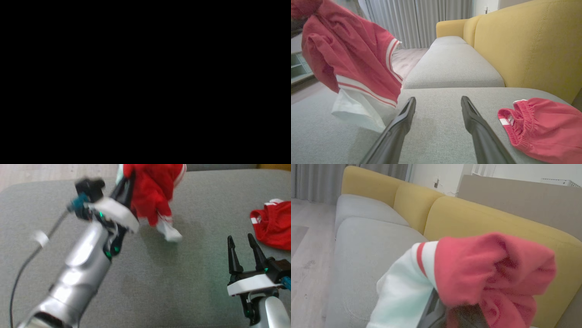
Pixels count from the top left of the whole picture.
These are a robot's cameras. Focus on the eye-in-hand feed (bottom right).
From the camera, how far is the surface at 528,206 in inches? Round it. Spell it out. forty-two inches
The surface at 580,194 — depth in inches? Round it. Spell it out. thirty-two inches
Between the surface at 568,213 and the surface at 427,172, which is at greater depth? the surface at 427,172
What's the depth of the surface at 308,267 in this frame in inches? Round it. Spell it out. forty-nine inches
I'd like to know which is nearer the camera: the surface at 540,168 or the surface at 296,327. the surface at 296,327
